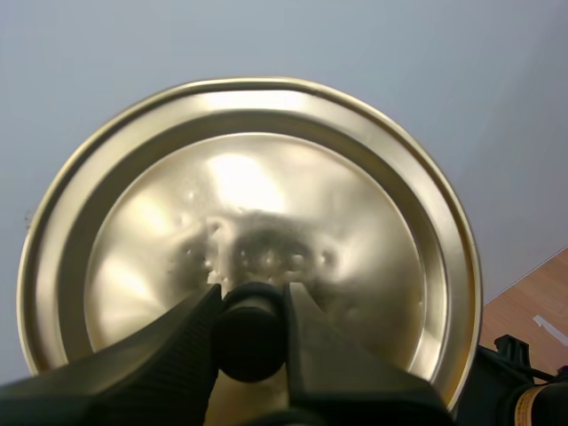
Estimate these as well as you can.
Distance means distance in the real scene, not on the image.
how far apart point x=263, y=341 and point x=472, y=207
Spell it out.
forty-one centimetres

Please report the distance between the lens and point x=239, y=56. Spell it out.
twenty-six centimetres

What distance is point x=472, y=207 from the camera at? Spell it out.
forty-four centimetres

